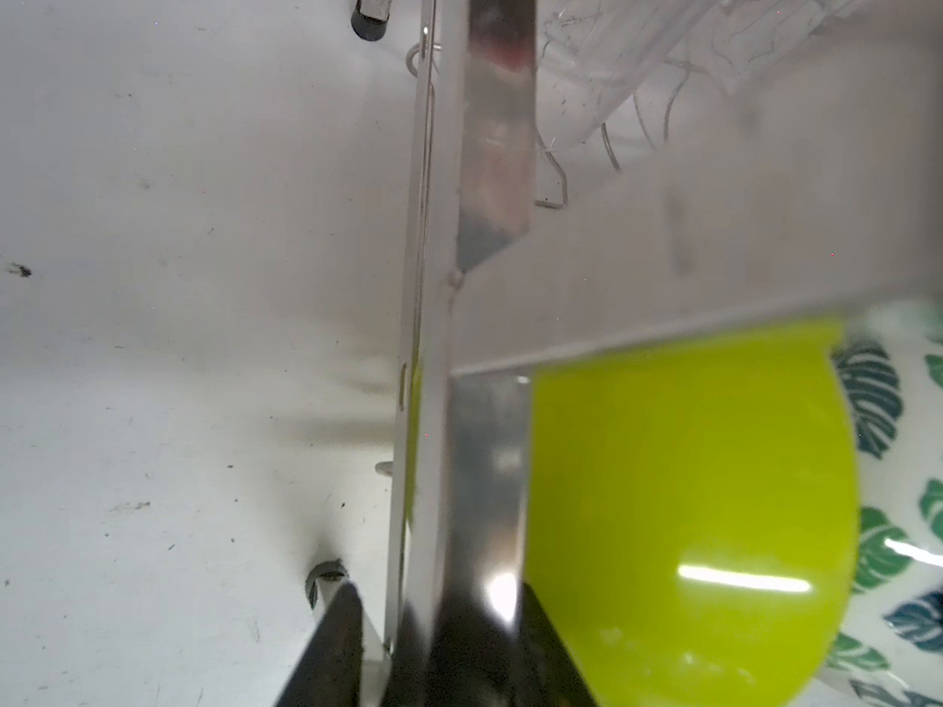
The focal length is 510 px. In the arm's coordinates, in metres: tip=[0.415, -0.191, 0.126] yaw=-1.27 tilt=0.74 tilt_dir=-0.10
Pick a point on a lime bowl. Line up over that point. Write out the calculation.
Lime bowl: pixel (690, 515)
Going straight down, the gripper lands at: (427, 609)
Offset right in the image ≈ 0.042 m
Offset up in the image ≈ 0.016 m
Image right, in the arm's axes = (cos(yaw), sin(yaw)) = (cos(-1.27), sin(-1.27)) = (0.296, -0.955)
Image up, in the arm's axes = (-sin(yaw), cos(yaw)) = (0.955, 0.296)
Move = offset right × image right + offset up × image up = 0.042 × (0.296, -0.955) + 0.016 × (0.955, 0.296) = (0.028, -0.035) m
Target = tip + move = (0.415, -0.191) + (0.028, -0.035) = (0.443, -0.226) m
Length of the move = √(0.028² + (-0.035)²) = 0.045 m
Lined up already (within 0.02 m)? 0.045 ≥ 0.02, so no
